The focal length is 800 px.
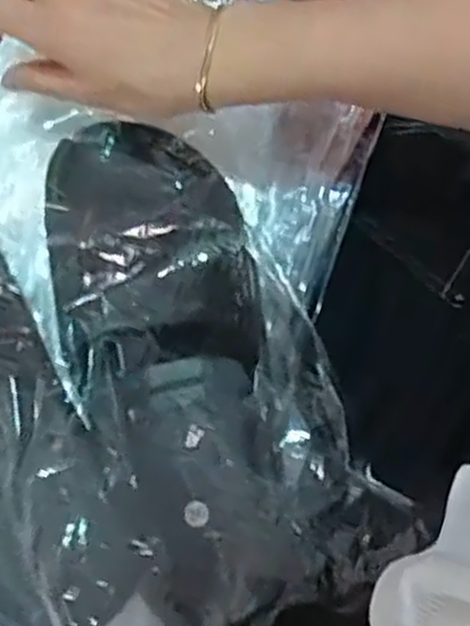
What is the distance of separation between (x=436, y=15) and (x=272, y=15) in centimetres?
7.7

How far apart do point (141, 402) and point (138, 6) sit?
0.676 ft

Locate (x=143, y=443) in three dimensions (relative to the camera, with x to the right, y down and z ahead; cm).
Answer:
(-4.9, 6.9, 43.1)

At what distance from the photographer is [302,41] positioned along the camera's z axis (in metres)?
0.364

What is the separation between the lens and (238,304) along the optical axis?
402 mm

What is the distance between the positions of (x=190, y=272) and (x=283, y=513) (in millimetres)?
142

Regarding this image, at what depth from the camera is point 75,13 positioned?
0.387 meters

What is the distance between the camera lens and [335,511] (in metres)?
0.437

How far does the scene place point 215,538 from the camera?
43.4cm

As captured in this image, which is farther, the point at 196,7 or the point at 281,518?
the point at 281,518

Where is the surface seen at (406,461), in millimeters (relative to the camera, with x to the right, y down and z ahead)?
(89, 77, 423)

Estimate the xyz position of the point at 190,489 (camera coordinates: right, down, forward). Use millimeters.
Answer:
(-24, 94, 435)

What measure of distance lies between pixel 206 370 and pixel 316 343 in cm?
6.1

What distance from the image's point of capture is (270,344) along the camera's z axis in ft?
1.351

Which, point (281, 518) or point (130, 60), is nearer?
point (130, 60)

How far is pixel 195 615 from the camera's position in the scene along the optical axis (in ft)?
1.397

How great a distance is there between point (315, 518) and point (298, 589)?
37mm

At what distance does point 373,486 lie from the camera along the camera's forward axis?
40.9cm

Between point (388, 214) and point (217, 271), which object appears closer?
point (217, 271)

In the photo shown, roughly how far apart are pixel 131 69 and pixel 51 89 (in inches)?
2.26

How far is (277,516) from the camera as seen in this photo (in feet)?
1.434
